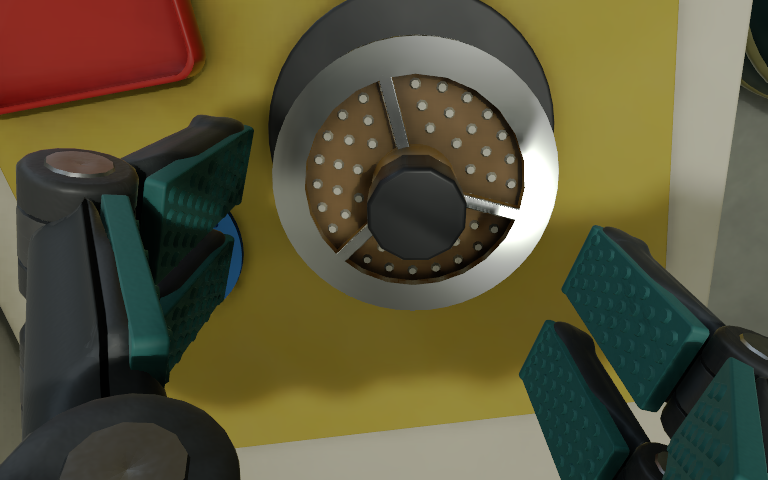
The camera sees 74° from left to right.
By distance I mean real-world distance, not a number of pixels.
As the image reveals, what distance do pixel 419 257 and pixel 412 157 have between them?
0.033m

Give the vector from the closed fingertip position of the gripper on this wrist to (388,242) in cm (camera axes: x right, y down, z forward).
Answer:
(-0.3, -0.9, 3.9)

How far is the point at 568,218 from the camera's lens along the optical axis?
11.17 inches

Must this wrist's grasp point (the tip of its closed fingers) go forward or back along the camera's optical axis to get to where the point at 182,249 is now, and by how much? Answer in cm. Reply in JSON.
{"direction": "back", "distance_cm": 3.1}

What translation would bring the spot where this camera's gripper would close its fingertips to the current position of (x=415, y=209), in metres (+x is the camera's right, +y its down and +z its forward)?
(0.006, -0.020, 0.034)

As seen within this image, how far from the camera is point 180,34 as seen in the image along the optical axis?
246 mm

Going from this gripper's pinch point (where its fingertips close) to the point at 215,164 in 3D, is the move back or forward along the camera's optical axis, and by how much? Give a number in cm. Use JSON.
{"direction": "back", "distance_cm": 2.8}

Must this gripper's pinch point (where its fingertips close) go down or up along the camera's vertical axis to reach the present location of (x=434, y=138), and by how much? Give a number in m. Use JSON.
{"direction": "up", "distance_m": 0.047}

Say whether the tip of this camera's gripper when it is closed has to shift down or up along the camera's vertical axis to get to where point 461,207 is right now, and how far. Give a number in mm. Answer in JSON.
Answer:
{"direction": "up", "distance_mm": 20}

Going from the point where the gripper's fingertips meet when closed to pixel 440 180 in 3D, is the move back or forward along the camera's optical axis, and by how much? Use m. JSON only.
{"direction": "forward", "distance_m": 0.030}

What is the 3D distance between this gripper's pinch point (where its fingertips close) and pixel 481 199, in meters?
0.075

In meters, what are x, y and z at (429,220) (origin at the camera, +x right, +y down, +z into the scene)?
(0.015, -0.006, 0.164)

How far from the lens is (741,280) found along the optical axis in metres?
1.239

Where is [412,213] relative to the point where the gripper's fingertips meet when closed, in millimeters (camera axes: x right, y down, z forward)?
(5, -18, 35)

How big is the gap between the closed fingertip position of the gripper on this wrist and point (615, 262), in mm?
51

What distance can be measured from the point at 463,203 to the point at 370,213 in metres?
0.030

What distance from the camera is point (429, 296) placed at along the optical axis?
0.685 feet

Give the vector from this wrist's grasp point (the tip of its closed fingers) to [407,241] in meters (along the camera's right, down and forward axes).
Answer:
(0.004, -0.009, 0.039)

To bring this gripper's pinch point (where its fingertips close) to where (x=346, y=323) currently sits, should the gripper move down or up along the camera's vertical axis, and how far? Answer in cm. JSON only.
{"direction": "down", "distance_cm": 4.2}

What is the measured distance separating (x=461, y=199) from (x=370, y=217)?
0.030m
